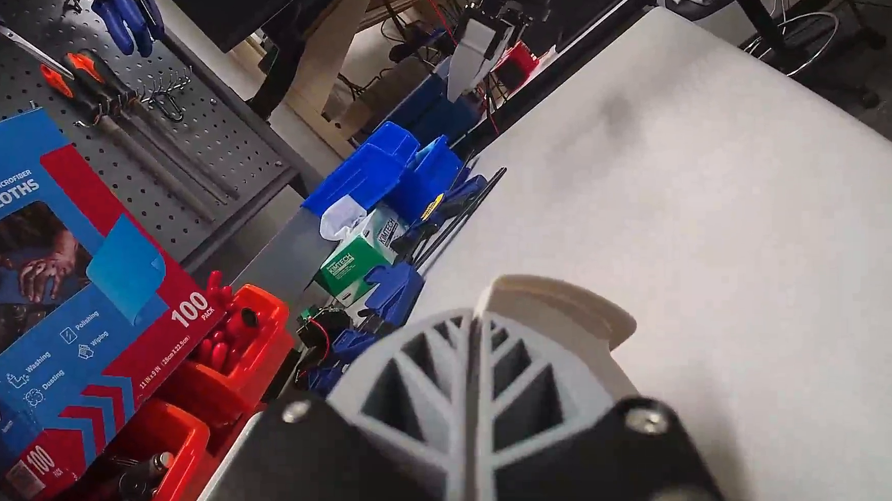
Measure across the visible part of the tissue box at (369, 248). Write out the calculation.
Real size ≈ 15.7 cm
Edge pixels: (329, 292), (398, 217)
Size in the image = √((398 - 329)² + (292 - 217)²) = 102 px
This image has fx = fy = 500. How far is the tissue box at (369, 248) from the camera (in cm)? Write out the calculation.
Depth = focal length × real size / size in the image = 500 × 15.7 / 102 = 77.0 cm
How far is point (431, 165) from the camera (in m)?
0.792
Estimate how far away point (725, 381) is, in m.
0.203
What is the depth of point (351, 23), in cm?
106.5
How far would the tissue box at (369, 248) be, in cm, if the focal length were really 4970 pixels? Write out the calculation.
Depth = focal length × real size / size in the image = 4970 × 15.7 / 102 = 765.0 cm
